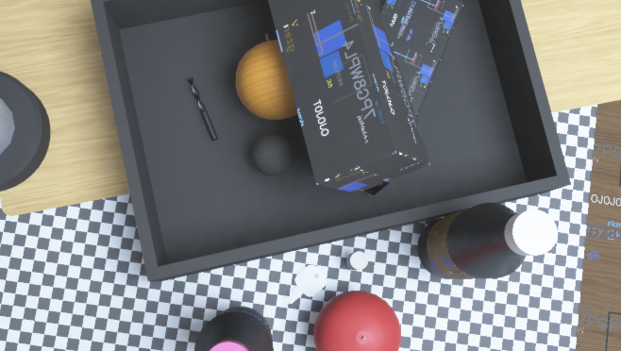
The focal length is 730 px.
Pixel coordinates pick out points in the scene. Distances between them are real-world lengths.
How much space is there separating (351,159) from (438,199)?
173 mm

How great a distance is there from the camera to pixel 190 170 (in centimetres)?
69.9

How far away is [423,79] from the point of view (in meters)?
0.633

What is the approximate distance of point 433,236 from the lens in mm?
641

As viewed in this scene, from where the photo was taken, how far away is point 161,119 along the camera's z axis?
0.704 meters

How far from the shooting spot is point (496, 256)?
20.89 inches

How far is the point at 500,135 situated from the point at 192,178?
1.009 ft

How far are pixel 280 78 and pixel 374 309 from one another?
218 mm

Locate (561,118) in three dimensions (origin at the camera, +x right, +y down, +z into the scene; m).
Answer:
(0.253, -0.058, 0.734)

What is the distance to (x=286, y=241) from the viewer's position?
2.044 feet

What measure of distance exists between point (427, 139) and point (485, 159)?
0.199 feet

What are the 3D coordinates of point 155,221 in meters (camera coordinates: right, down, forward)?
(-0.142, 0.042, 0.663)

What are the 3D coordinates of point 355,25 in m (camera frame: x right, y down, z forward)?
(0.036, -0.120, 0.581)

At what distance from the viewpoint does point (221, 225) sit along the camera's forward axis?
2.274 ft

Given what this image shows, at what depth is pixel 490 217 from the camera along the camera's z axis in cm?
54.1

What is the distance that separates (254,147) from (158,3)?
160 mm

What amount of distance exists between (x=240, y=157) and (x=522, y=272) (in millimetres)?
298

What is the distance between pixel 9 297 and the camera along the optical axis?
2.213 feet
